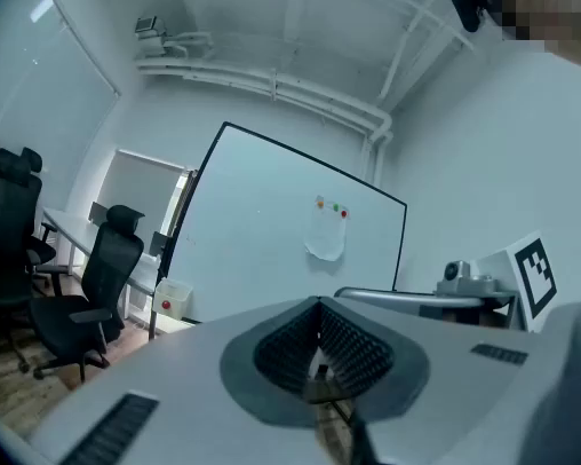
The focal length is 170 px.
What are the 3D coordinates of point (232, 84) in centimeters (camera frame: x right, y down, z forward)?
(-69.4, -158.6, 147.6)

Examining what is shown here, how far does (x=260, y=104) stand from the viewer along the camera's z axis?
5.563 ft

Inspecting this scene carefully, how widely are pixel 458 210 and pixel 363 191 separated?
761 millimetres

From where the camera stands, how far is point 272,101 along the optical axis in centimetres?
169.4

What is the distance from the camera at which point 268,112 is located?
1.700 m

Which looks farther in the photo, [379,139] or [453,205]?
[379,139]

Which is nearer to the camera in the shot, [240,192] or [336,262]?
[240,192]

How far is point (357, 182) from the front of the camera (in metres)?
0.867

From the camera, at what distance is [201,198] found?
0.674m

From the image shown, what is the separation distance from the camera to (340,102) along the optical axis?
1.508m

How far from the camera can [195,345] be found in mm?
76

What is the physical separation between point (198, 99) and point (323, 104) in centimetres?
152.1

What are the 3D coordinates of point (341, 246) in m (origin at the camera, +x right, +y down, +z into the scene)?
(0.248, 0.074, 0.824)

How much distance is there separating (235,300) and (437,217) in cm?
143.6

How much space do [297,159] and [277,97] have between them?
1363 mm

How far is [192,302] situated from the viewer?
662mm

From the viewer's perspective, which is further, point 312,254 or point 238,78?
point 238,78

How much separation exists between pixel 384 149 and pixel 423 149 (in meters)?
0.488

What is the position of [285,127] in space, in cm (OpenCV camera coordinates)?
(-8.4, -115.3, 171.0)

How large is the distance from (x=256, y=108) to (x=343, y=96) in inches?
39.13

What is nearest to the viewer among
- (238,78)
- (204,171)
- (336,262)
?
(204,171)

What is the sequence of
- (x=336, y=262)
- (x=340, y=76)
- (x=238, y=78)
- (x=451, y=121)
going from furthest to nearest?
(x=340, y=76)
(x=238, y=78)
(x=451, y=121)
(x=336, y=262)

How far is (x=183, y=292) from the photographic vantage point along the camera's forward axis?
624mm
